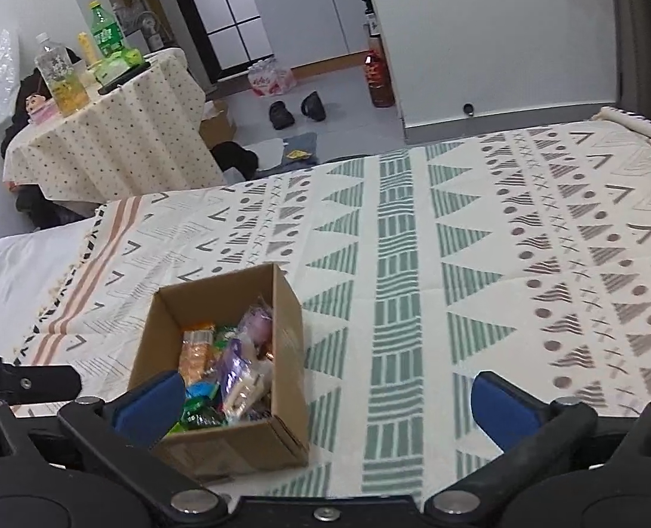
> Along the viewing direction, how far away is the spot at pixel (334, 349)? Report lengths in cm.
48.7cm
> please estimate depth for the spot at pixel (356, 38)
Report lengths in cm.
258.0cm
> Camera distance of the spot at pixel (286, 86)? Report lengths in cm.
262.8cm
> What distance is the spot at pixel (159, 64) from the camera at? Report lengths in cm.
102.6cm
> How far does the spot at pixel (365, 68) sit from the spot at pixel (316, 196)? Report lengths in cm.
147.0cm
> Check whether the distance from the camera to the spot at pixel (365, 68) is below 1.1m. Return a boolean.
false
